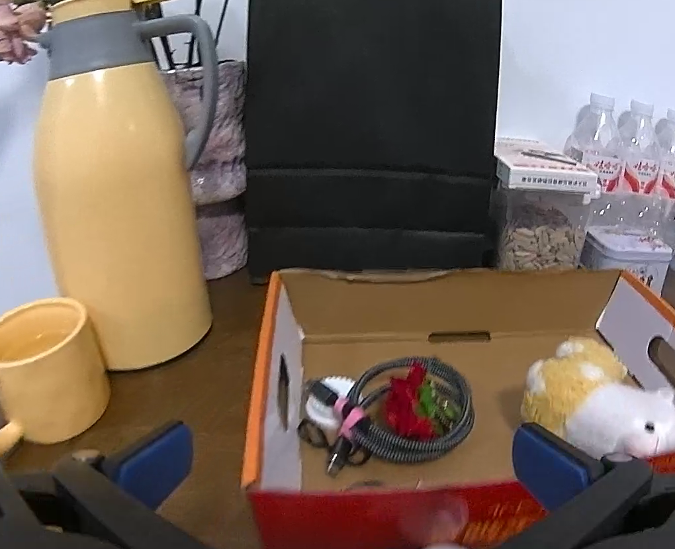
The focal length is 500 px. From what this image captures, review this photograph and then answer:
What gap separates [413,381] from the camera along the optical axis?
0.997 ft

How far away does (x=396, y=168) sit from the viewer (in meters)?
0.490

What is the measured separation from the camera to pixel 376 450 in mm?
296

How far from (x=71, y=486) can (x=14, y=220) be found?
729 millimetres

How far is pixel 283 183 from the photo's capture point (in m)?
0.501

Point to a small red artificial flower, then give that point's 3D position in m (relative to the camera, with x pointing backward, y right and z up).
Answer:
(409, 401), at (-0.299, 0.045, -0.079)

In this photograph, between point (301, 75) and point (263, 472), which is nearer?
point (263, 472)

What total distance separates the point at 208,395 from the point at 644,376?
36.7 cm

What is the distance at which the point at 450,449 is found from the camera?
31.5 centimetres

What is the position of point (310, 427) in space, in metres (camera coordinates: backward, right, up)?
(-0.323, -0.019, -0.104)

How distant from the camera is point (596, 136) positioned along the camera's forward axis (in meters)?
0.533

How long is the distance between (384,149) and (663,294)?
0.393 meters

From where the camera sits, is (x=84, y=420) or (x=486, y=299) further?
(x=486, y=299)

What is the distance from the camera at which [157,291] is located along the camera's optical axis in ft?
1.260

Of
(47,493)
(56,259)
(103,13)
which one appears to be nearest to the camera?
(47,493)

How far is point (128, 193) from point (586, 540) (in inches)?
14.18

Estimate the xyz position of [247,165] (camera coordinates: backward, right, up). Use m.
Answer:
(-0.497, -0.093, 0.113)

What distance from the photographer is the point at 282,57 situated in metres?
0.452

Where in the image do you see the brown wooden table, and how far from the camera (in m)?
[214, 467], 0.303 m
